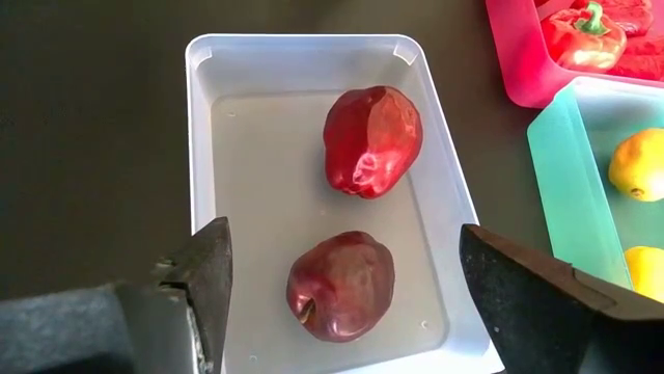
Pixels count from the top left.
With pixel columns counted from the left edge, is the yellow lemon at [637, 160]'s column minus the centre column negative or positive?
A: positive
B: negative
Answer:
A
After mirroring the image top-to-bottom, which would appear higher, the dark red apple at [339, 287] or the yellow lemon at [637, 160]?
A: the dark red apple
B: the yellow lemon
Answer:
A
